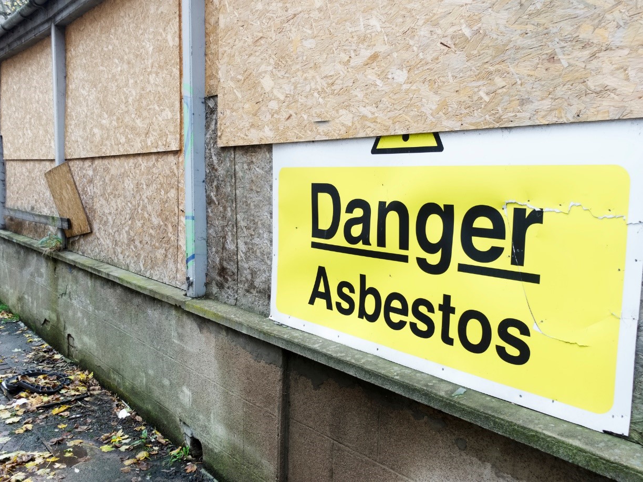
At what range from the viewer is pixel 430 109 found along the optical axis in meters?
2.17

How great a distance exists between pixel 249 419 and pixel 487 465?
1.75 m

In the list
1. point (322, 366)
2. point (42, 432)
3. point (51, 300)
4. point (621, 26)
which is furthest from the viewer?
point (51, 300)

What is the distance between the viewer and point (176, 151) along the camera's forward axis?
4.05 m

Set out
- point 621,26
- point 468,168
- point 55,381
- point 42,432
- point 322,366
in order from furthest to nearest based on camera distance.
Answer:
point 55,381, point 42,432, point 322,366, point 468,168, point 621,26

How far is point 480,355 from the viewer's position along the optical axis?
2.01 m

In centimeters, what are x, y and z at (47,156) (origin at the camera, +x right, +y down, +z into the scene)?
(-365, -113, 671)

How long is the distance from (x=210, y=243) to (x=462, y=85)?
7.51 feet

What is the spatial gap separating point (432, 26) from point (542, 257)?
107 centimetres

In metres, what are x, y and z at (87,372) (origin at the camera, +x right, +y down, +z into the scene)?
(-2.60, 1.46, 5.59)

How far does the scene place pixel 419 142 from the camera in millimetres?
2240

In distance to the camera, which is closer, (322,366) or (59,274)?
(322,366)

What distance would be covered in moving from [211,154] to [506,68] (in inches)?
90.2

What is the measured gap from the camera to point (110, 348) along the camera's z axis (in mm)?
5056

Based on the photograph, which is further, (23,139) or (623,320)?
(23,139)

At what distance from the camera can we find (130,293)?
15.1 feet

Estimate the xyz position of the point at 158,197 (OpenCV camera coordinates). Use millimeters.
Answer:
(-1404, -378, 4334)

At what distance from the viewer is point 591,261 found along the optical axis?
1.72 meters

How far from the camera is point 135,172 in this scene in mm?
4675

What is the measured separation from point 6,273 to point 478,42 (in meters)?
8.66

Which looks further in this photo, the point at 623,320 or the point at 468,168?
the point at 468,168

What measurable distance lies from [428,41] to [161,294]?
113 inches

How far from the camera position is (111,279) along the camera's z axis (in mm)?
4813
